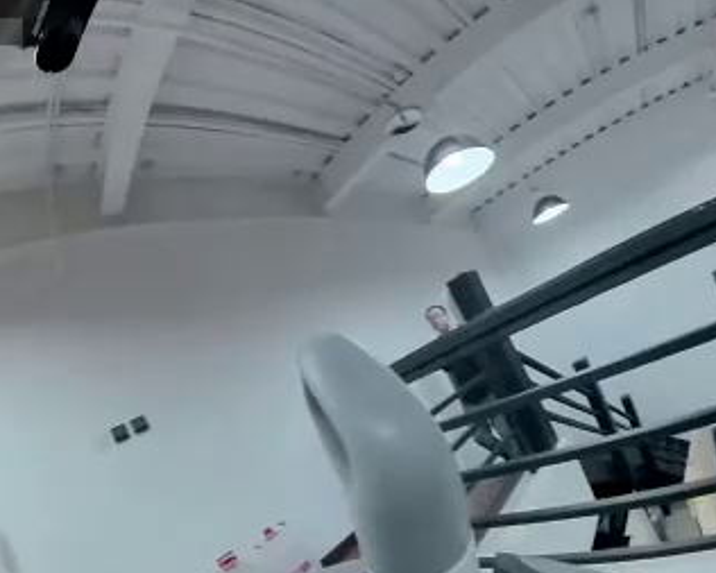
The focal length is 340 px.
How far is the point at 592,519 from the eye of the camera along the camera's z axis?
1454 millimetres

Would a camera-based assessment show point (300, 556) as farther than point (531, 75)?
No

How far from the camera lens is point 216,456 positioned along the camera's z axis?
1950 mm

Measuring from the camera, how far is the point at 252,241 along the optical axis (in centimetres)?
290.5

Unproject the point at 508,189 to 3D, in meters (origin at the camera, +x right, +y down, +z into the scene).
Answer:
(2.490, -1.799, 5.704)

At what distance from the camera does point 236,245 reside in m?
2.795

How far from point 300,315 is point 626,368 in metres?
2.503

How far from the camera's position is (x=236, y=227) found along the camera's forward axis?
2.877 m

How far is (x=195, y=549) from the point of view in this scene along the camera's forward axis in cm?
157.7

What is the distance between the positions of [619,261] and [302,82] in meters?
2.533

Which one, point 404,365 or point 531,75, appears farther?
point 531,75

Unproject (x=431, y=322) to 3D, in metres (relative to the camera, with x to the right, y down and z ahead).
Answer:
(0.802, 0.384, 3.770)

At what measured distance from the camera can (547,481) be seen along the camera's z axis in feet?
4.595

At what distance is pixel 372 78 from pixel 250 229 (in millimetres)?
1490

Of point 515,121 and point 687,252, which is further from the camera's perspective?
point 515,121

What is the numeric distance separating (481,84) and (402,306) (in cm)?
231.9

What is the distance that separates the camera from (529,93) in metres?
3.352

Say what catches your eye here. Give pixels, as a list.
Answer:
- grey-white handle (399, 485)
